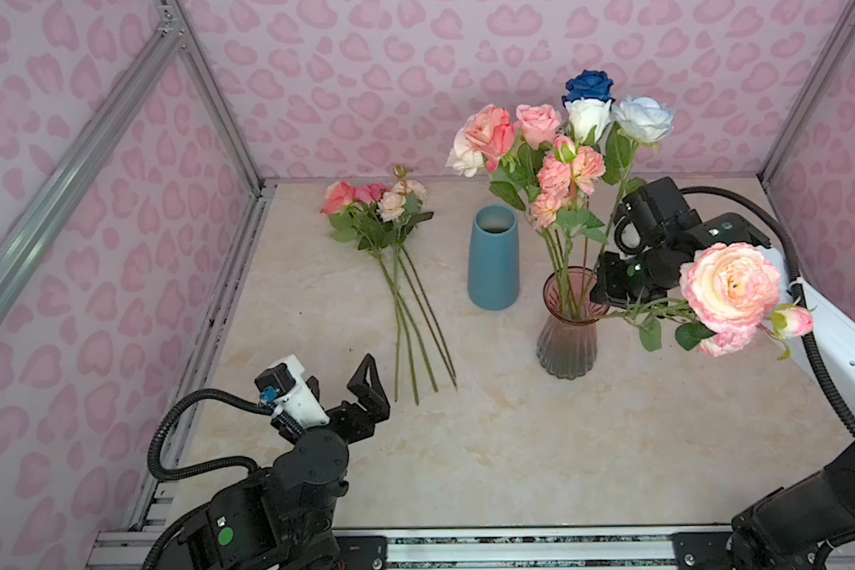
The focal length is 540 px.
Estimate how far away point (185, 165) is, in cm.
102.4
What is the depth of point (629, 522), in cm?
79.3
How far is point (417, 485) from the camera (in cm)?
82.5
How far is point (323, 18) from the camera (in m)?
0.972
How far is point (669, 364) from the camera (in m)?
0.947
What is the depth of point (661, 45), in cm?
102.1
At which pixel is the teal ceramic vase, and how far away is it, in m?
(493, 263), 0.933 m
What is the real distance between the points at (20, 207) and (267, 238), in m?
0.500
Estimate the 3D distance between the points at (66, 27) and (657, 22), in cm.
92.8
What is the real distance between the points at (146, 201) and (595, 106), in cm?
75.2
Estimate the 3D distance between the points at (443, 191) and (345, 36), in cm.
38.5
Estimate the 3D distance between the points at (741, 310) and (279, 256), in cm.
92.7
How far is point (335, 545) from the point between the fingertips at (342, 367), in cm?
21.3
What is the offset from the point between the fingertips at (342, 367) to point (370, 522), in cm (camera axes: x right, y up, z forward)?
2.6, -24.4, 5.7
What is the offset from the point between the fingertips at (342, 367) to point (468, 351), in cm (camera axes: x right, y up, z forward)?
16.8, -3.1, 22.8
